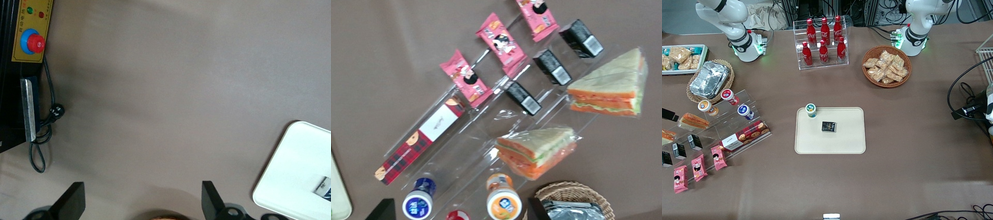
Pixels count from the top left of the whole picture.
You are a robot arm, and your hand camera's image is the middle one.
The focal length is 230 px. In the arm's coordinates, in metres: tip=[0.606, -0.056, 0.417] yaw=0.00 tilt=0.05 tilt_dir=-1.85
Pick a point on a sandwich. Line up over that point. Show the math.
Sandwich: pixel (610, 85)
Where the gripper would land: (476, 113)
Error right in the picture ≈ 0.204 m
Error up in the picture ≈ 0.068 m
Picture right, in the arm's axes = (cos(yaw), sin(yaw)) = (cos(0.00), sin(0.00)) = (1.000, 0.000)
Picture up, in the arm's axes = (-sin(yaw), cos(yaw)) = (0.000, 1.000)
Move = error right × picture right + error up × picture up = 0.204 × (1.000, 0.000) + 0.068 × (0.000, 1.000) = (0.204, 0.068) m
Goal = tip + move = (0.606, -0.056) + (0.204, 0.068) = (0.810, 0.012) m
Length of the move = √(0.204² + 0.068²) = 0.215 m
Lined up already (within 0.02 m)? 0.215 ≥ 0.02, so no
